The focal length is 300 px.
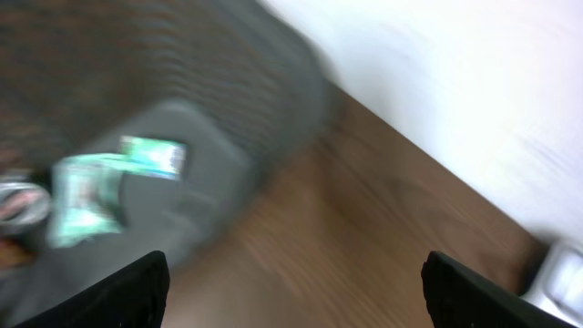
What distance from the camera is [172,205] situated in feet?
1.40

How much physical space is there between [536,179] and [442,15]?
0.28 m

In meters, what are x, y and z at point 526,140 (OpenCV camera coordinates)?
(0.332, -0.034, 0.417)

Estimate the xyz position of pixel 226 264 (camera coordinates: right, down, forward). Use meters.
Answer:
(-0.100, 0.148, 0.436)

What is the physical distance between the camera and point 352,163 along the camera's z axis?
53.4 centimetres

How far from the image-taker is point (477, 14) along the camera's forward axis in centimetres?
35.8

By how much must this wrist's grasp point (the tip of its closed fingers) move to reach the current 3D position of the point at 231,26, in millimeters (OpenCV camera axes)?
(-61, -170, 197)

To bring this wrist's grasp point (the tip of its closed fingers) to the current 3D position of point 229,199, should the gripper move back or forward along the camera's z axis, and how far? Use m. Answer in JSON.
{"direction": "forward", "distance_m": 0.347}

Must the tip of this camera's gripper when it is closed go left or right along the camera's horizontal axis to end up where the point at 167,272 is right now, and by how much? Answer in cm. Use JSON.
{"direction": "left", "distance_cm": 4.0}

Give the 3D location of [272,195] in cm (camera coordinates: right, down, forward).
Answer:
(-3.5, 5.1, 48.9)

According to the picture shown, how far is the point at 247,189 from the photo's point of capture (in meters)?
0.45

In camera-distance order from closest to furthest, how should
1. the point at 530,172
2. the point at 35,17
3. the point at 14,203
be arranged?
1. the point at 35,17
2. the point at 14,203
3. the point at 530,172

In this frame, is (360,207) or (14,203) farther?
(360,207)

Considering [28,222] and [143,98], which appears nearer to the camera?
[28,222]

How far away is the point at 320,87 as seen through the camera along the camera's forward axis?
9.20 inches

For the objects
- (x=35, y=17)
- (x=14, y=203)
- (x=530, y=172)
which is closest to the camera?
(x=35, y=17)

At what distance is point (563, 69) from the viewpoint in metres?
0.34

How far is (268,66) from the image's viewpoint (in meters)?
0.29

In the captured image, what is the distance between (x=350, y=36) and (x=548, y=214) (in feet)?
1.42

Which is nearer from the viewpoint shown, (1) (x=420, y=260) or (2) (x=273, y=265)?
(2) (x=273, y=265)

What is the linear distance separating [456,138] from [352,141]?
0.574 ft

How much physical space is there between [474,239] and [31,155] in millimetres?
676

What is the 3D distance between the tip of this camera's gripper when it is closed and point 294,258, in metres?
0.38

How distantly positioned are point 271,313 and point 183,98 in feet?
1.18

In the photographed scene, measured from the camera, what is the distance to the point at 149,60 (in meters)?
0.41

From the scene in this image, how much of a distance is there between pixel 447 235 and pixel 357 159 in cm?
19.9

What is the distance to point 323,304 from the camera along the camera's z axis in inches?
17.01
